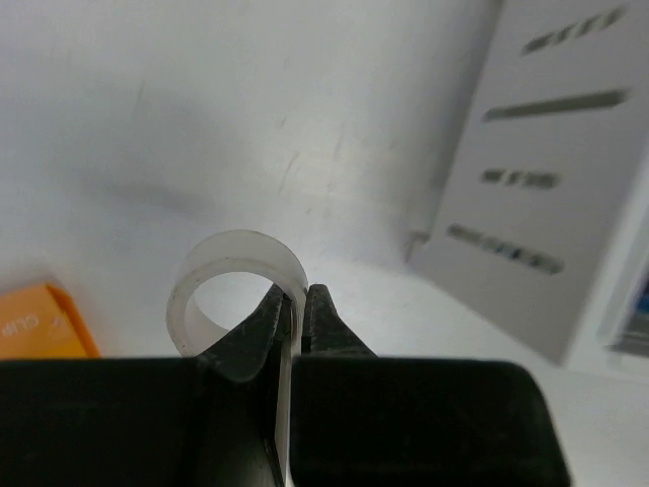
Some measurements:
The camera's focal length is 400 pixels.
Operator: Which object, the spot at pixel (59, 239) or the translucent white tape roll @ (225, 266), has more distance to the camera?
Robot: Of the spot at pixel (59, 239) and the translucent white tape roll @ (225, 266), the more remote from the camera is the spot at pixel (59, 239).
Operator: please estimate depth for the spot at pixel (637, 228)
Robot: In this image, the depth of the spot at pixel (637, 228) is roughly 0.129 metres.
Operator: Verify: the spot at pixel (382, 255) has smaller depth from the camera than the spot at pixel (112, 229). (Y/N)
Robot: N
Operator: which one closer to camera, the spot at pixel (55, 101) or the spot at pixel (394, 80)?
Robot: In the depth comparison of the spot at pixel (55, 101) and the spot at pixel (394, 80), the closer one is the spot at pixel (55, 101).
Operator: Range to the spot at pixel (462, 335)?
Robot: The image puts the spot at pixel (462, 335) at a depth of 0.289 metres.
